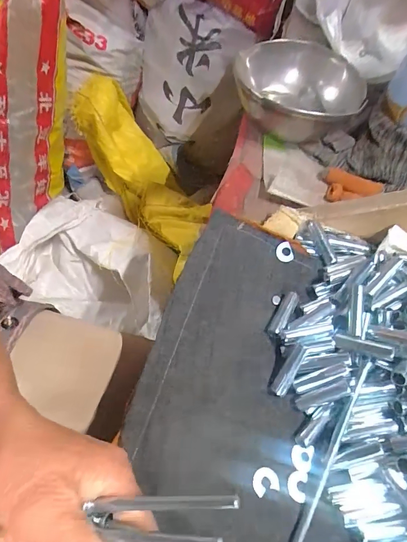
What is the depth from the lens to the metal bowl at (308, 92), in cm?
43.2
